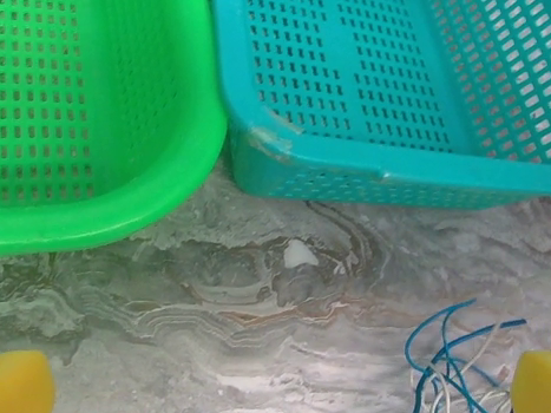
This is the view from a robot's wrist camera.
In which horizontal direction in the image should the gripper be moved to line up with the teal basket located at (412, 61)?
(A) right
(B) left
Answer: (A) right
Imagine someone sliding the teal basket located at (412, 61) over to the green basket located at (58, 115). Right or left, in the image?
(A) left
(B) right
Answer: (A) left
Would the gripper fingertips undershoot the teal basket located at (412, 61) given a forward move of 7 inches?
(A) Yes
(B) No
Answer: (A) Yes
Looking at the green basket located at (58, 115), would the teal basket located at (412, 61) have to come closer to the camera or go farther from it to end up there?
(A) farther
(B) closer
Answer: (B) closer
